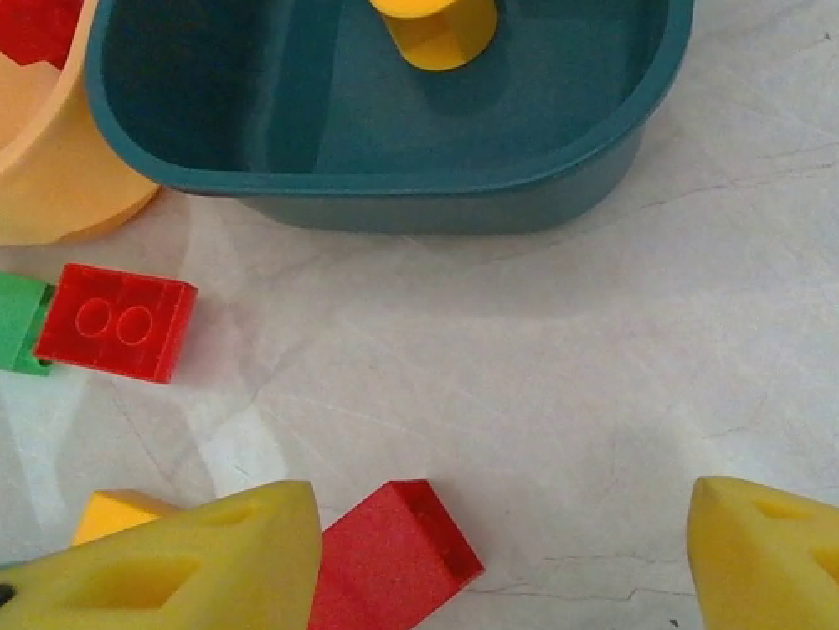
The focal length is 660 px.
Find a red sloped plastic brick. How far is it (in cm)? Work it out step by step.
Pixel: (391, 565)
Endpoints: (332, 525), (412, 629)
Size in pixels = √((412 - 332)² + (629 - 525)²) = 131 px
Physical size ≈ 3.1 cm
Distance = focal length · physical size / size in pixels = 660 · 3.1 / 131 = 15.6 cm
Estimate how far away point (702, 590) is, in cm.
8.8
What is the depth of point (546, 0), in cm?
23.5
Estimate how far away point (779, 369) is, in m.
0.186
